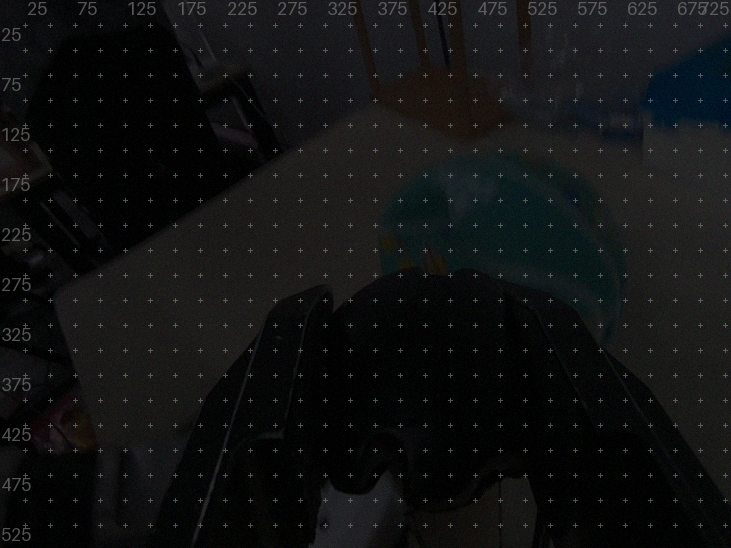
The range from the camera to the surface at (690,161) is 44.2 centimetres.
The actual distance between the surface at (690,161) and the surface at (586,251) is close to 28.3 centimetres.
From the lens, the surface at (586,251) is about 26.2 centimetres away.
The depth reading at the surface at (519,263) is 28.3 centimetres.
